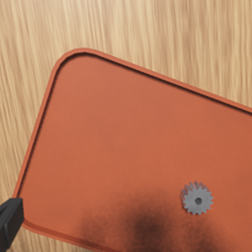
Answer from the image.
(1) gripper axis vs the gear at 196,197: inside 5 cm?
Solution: no
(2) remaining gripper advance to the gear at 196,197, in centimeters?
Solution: 18.2 cm
